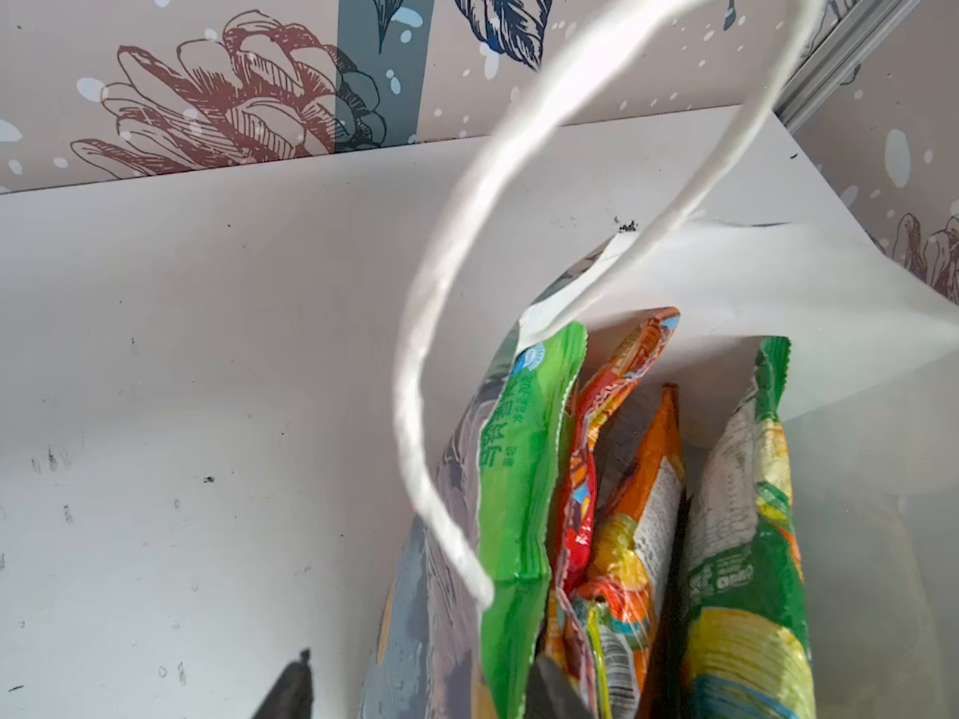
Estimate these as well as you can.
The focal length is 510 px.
### The bright green packet @ (520,443) right of the gripper? (yes/no)
Yes

